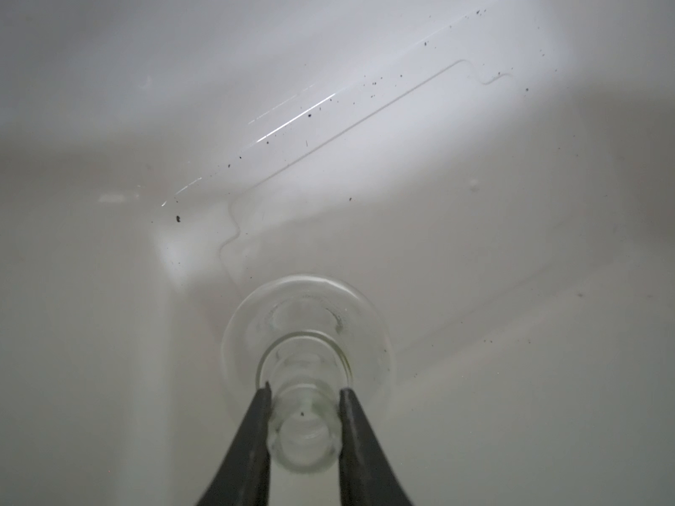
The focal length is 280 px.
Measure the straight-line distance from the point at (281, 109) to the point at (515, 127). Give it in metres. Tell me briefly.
Measured in 3D, the distance from the point at (281, 109) to the point at (515, 127) is 0.148 metres.
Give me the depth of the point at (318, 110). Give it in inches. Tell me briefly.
Along the camera's viewing axis, the point at (318, 110) is 6.9 inches out.
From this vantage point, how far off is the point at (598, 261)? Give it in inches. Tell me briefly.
The z-distance from the camera to the point at (598, 261) is 8.3 inches.
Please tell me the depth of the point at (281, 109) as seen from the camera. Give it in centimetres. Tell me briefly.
The point at (281, 109) lies at roughly 17.4 centimetres from the camera.
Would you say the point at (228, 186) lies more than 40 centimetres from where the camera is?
No.
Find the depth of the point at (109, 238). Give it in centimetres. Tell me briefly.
The point at (109, 238) appears at a camera distance of 16.9 centimetres.
